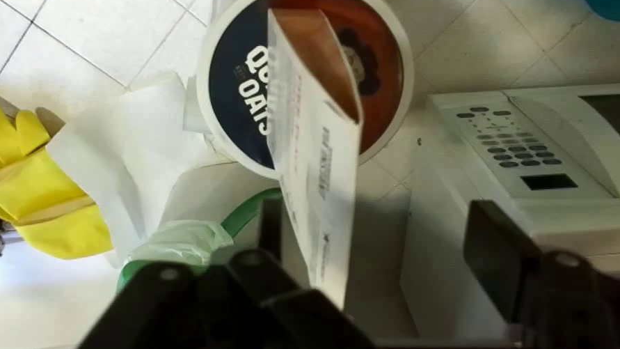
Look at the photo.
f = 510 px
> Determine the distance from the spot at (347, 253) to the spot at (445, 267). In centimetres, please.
38
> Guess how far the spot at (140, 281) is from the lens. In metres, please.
0.11
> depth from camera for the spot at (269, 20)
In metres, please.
0.28
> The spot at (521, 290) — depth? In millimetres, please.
134
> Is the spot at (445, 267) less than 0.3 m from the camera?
no
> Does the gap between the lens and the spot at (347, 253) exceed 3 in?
yes
